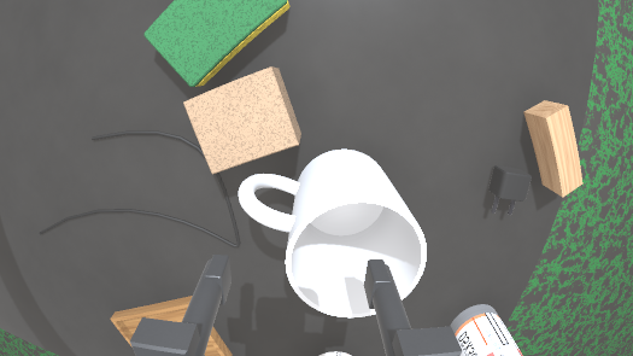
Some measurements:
**Question:** Need to know: does aligning with the box at <244, 120> require a leftward move of the jaws? Write 1 for yes and 0 for no.
**Answer:** 1

**Question:** Give the vertical distance between the gripper's pointing direction and the sponge at <216, 17> in the hand-mounted camera view. Round it.
**Answer:** up 13 cm

**Question:** How far in front of the tool tip does the box at <244, 120> sit along the gripper's pointing direction, ignoring sideways offset? Round it.
**Answer:** 8 cm

**Question:** Which is closer to the gripper's fingertips, the mug or the block at <555, 146>?
**Answer:** the mug

**Question:** What's the left-right separation from the fingertips to the sponge at <216, 17>? Round it.
**Answer:** left 6 cm

**Question:** How do I reposition the tool tip sideways and up or down so it's aimed at point <344, 121>? Round it.
**Answer:** right 3 cm / up 5 cm

**Question:** Along the approach direction, how far must the gripper still advance to reach the sponge at <216, 17>? Round it.
**Answer:** 10 cm

**Question:** Along the gripper's axis, how far is point <344, 121> ahead of the jaws? Round it.
**Answer:** 12 cm

